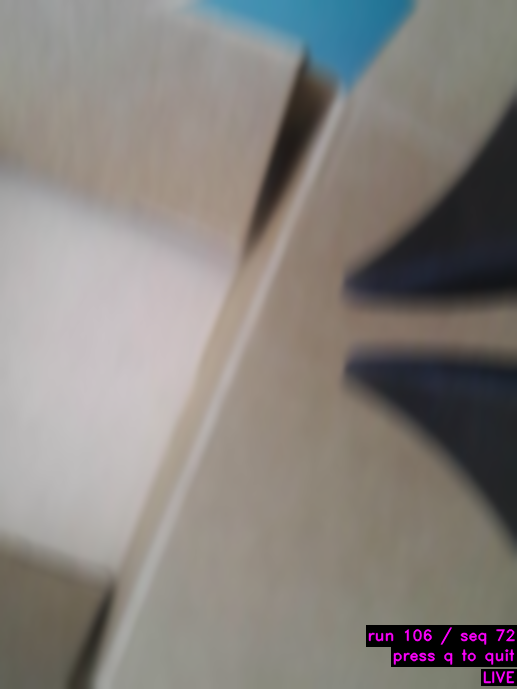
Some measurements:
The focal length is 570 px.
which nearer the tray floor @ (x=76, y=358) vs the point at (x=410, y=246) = The point at (x=410, y=246).
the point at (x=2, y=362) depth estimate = 12.4 inches.
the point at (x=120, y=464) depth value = 12.6 inches.
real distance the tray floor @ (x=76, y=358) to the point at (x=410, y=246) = 10.1 inches.
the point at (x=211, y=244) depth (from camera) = 12.0 inches.
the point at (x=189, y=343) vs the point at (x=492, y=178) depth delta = 9.5 inches.
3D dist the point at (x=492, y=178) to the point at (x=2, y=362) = 11.9 inches.
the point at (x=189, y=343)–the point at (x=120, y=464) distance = 3.1 inches.
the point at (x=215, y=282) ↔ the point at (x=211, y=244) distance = 0.8 inches.
